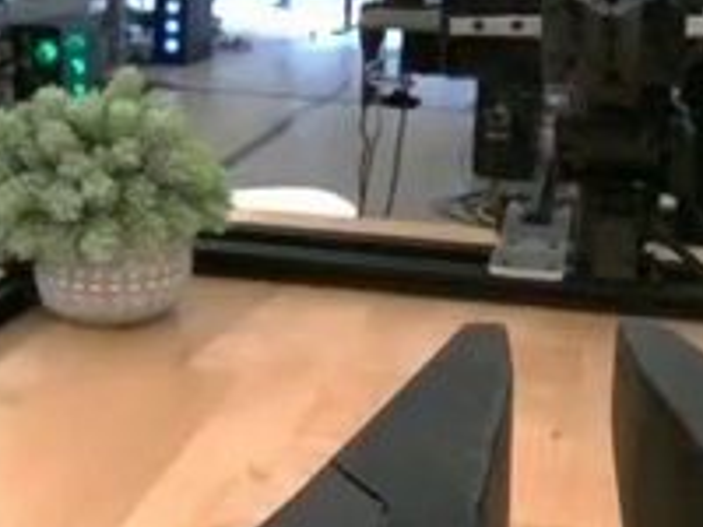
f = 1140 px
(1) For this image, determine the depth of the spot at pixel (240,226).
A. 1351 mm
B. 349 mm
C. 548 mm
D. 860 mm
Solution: D
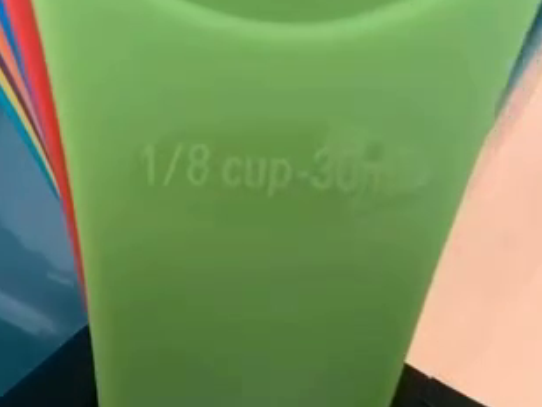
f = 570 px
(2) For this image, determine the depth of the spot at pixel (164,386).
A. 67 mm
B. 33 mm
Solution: A
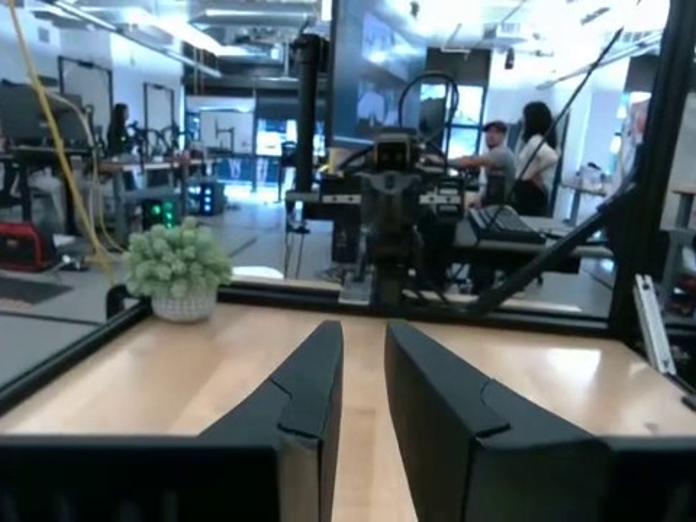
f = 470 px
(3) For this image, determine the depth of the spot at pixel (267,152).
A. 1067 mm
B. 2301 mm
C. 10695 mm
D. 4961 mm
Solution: D
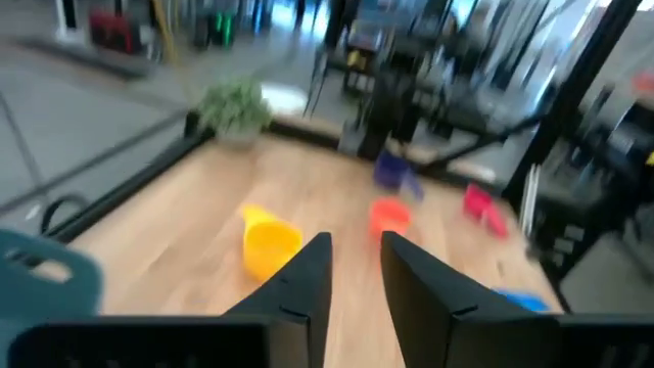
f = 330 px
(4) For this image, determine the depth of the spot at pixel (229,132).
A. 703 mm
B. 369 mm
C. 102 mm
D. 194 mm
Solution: A
